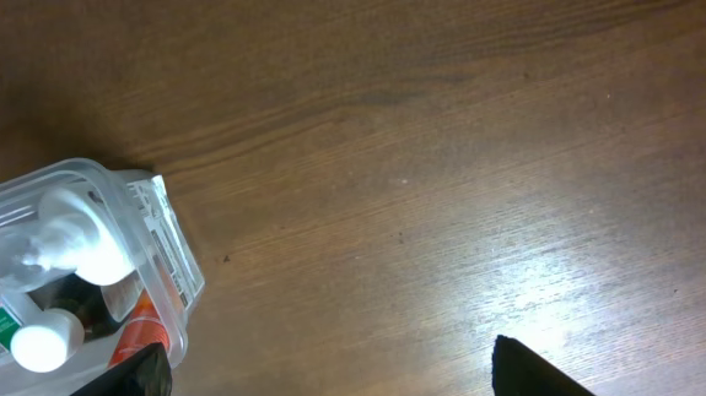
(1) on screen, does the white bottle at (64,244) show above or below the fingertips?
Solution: Above
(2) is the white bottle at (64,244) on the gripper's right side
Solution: No
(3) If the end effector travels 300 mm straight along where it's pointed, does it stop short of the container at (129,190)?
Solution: No
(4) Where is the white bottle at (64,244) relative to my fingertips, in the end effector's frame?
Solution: 123 mm to the left / 21 mm down / 98 mm forward
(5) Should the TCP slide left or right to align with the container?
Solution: Left
